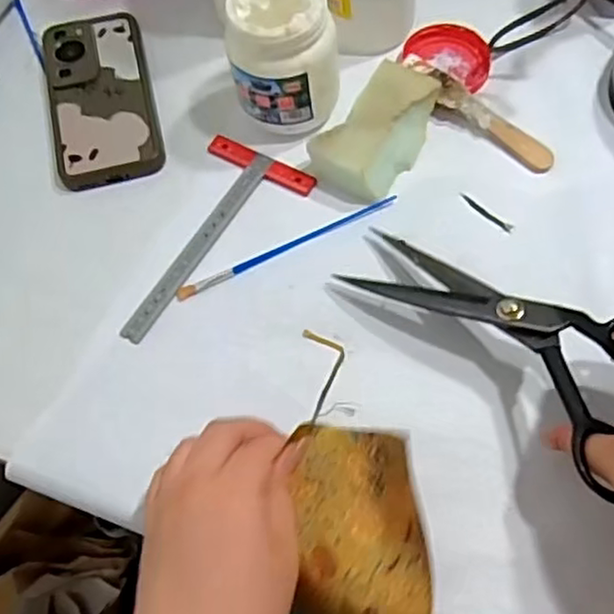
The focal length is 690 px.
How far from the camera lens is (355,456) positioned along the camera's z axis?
388mm

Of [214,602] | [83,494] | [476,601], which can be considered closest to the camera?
[214,602]

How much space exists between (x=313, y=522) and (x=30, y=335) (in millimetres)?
242

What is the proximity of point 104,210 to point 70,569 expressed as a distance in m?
0.452

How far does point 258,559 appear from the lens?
33.2cm

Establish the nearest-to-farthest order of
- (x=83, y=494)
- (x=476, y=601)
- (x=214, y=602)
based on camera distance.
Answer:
1. (x=214, y=602)
2. (x=476, y=601)
3. (x=83, y=494)

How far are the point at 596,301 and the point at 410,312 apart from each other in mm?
126

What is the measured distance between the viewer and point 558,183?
0.492 meters

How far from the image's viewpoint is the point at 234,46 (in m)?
0.479

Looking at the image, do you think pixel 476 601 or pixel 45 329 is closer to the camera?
pixel 476 601

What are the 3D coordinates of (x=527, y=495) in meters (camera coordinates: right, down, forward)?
(0.132, 0.113, 0.396)

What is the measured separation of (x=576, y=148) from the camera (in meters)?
0.500

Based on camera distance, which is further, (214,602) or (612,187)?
(612,187)

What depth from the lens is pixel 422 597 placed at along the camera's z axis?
341 millimetres

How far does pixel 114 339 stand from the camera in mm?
476

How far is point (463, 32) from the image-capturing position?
0.558 metres

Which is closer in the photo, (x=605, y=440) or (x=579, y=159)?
(x=605, y=440)

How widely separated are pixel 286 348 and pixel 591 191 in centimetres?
24.5

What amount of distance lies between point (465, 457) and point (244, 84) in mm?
298

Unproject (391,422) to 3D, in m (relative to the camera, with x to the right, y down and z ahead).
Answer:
(0.053, 0.073, 0.424)

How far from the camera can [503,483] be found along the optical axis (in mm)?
402

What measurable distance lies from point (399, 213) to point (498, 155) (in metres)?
0.092

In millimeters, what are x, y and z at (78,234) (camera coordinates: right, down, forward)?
(-164, -51, 517)
